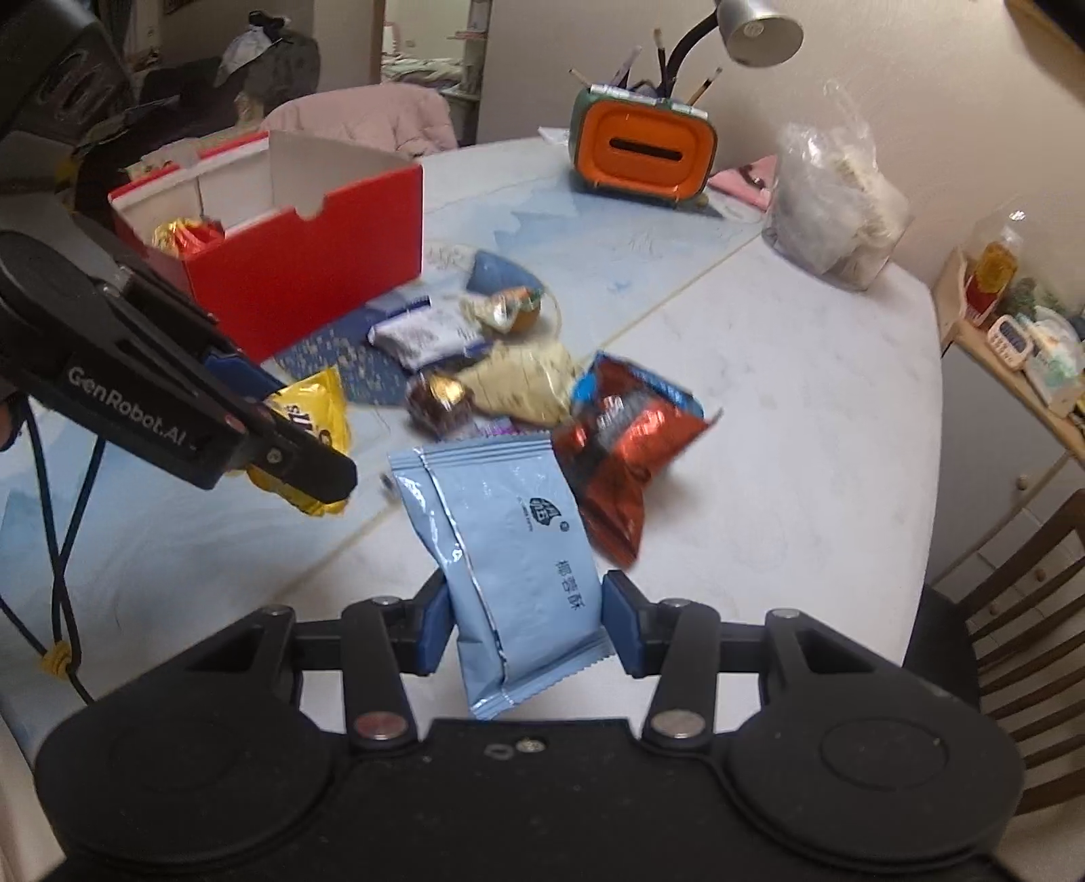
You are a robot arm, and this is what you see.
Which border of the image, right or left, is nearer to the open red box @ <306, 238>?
Left.
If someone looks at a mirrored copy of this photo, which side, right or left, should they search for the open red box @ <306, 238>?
Right.
